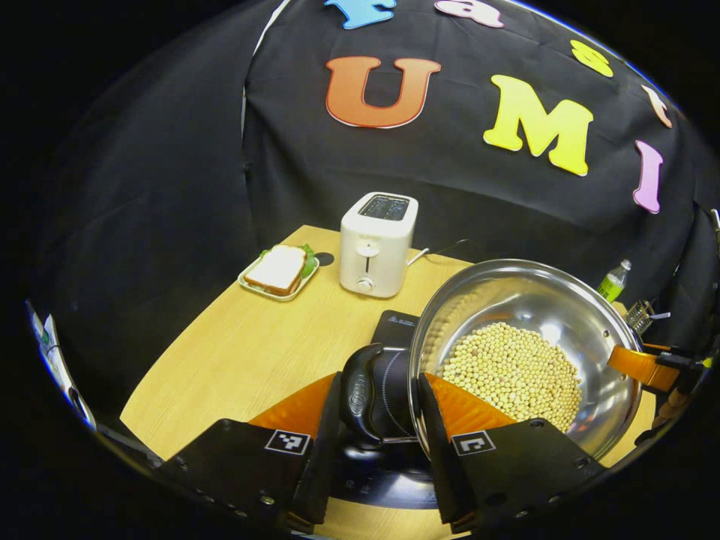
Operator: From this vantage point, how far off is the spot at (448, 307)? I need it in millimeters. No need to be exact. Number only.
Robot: 181
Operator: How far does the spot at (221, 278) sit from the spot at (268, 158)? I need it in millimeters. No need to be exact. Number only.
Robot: 453
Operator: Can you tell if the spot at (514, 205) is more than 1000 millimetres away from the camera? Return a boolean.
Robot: False
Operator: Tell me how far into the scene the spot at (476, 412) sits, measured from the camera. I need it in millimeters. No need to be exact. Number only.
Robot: 78
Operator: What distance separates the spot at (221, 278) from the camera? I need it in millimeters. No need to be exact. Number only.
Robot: 699
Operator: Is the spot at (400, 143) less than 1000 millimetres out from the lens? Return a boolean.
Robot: True
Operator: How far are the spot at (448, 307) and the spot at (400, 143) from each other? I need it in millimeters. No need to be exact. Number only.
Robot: 551
